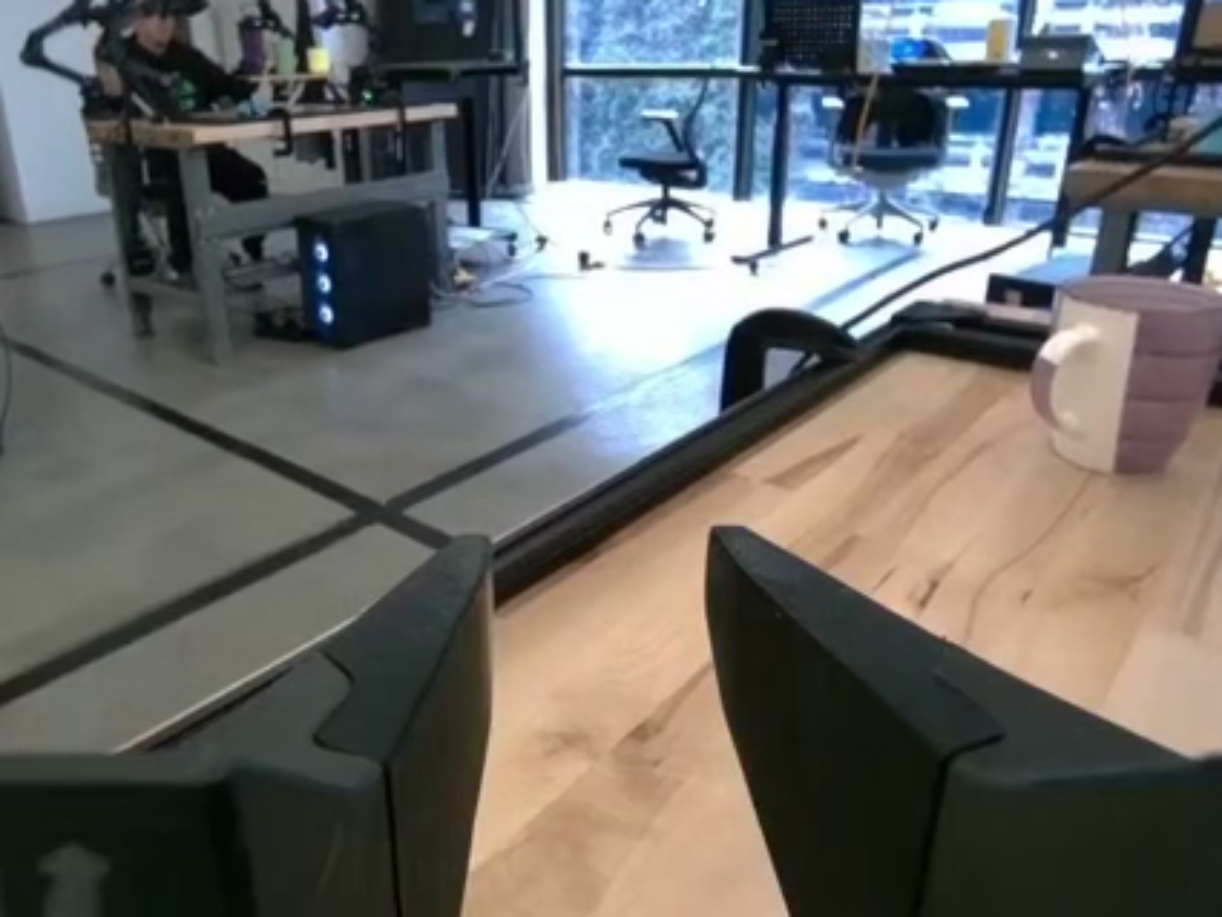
- If I tell someone to run a cable straight from the camera to one object, which needs more cable, the black strip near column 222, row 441 or the ribbed lavender mug?
- the black strip
- Nudge the black strip a little leftward in the picture: are the handle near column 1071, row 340 and the black strip then closer together or further apart?
- further apart
- Would a student be correct in claiming the camera is closer to the black strip than to the ribbed lavender mug?
- no
- If a robot asked for the rightmost of the handle and the black strip picked the handle, did it make a mistake?
- no
